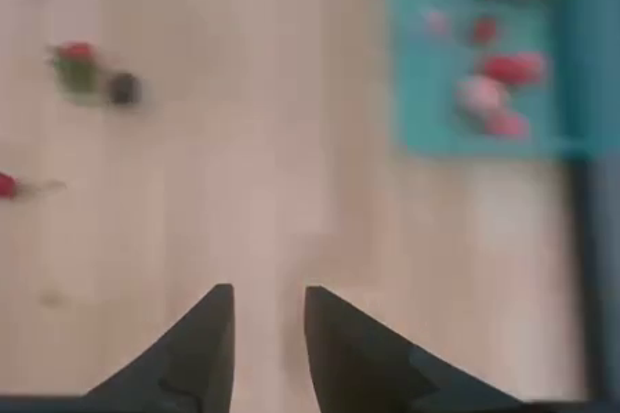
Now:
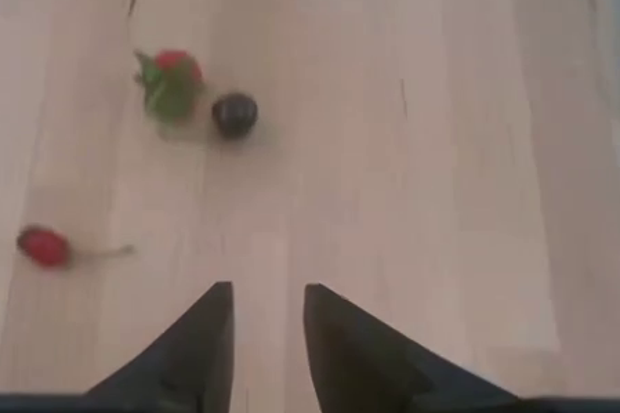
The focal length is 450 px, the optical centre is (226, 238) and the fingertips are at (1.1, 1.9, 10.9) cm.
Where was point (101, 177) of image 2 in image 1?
[33, 134]
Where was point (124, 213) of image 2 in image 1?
[53, 159]
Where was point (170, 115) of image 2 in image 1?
[77, 89]
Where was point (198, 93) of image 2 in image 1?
[97, 72]
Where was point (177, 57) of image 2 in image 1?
[81, 47]
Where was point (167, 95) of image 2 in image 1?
[74, 75]
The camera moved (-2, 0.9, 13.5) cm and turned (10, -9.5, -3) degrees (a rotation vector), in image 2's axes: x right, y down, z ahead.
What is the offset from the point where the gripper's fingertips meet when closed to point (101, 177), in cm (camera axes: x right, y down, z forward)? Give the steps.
Match in image 1: (33, 134)
Lens distortion: small
With the camera's turn undone = (33, 134) rotated by (-10, 9.5, 3) degrees = (123, 210)
Disparity in y = 210 - 177 = 33 px
Pixels from centre = 210 - 238 = -28 px
Depth = (focal length * move down - pixels from centre * move ahead) / disparity = (450 * 0.9 - (-28) * 13.5) / 33 = (405 - (-378)) / 33 = 783 / 33 = 23.7 cm
Right of the camera = (x - centre x) * depth / focal length = (101 - 226) * 23.7 / 450 = -6.6 cm
Down from the camera = (y - centre y) * depth / focal length = (177 - 238) * 23.7 / 450 = -3.2 cm
From the fingertips = (right, down, depth) - fingertips = (-6.6, -3.2, 23.7) - (1.1, 1.9, 10.9) = (-7.7, -5.1, 12.8) cm
Between the fingers? no
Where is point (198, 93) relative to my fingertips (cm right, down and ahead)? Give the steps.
Match in image 1: (97, 72)
Lens distortion: small
With the camera's turn undone = (97, 72) rotated by (-10, 9.5, 3) degrees = (185, 156)
Disparity in y = 156 - 93 = 63 px
Pixels from centre = 156 - 238 = -82 px
Depth = (focal length * move down - pixels from centre * move ahead) / disparity = (450 * 0.9 - (-82) * 13.5) / 63 = (405 - (-1107)) / 63 = 1512 / 63 = 24.0 cm
Right of the camera = (x - centre x) * depth / focal length = (198 - 226) * 24.0 / 450 = -1.5 cm
Down from the camera = (y - centre y) * depth / focal length = (93 - 238) * 24.0 / 450 = -7.7 cm
From the fingertips = (right, down, depth) - fingertips = (-1.5, -7.7, 24.0) - (1.1, 1.9, 10.9) = (-2.6, -9.6, 13.1) cm
Between the fingers? no
